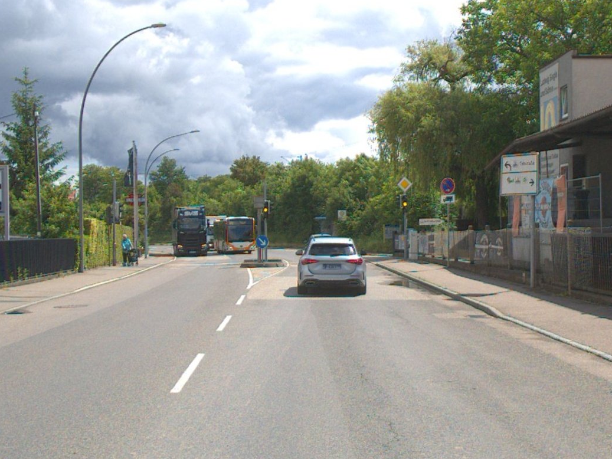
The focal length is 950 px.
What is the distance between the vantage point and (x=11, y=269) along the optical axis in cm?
2938

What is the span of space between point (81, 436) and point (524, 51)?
44.3 metres

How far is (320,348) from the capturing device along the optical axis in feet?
44.2

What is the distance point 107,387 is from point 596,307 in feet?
37.9

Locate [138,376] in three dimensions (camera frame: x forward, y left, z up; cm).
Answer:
(1052, 184, -154)

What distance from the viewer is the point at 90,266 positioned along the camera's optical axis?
139 feet

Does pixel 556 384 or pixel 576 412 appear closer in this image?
pixel 576 412

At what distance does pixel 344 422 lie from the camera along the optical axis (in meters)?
7.94

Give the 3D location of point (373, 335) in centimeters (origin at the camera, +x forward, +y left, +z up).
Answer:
(1500, -107, -160)

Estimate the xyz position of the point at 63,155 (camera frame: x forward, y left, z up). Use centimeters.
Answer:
(4859, 1227, 356)

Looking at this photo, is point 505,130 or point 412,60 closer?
point 505,130

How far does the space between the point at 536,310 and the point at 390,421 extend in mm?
11412

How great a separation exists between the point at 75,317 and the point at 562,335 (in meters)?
9.93

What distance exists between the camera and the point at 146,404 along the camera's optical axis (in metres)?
8.66

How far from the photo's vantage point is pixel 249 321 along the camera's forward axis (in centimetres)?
1743

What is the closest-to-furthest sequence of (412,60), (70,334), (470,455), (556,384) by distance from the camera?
(470,455)
(556,384)
(70,334)
(412,60)

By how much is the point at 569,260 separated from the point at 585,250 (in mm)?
1257

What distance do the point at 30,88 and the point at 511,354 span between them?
39609mm

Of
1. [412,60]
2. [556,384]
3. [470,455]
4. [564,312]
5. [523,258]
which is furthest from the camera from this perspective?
[412,60]

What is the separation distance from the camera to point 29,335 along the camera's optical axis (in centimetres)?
1596

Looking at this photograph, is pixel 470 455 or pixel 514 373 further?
pixel 514 373

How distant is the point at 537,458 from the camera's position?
6716mm

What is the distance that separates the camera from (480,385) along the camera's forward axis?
1004cm
